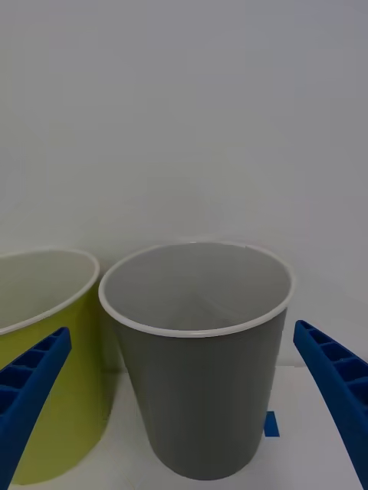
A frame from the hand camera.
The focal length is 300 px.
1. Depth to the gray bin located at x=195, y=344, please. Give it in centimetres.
24.2 cm.
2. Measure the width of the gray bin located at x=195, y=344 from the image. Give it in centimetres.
17.2 cm.
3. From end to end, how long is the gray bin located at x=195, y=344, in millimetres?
278 mm.
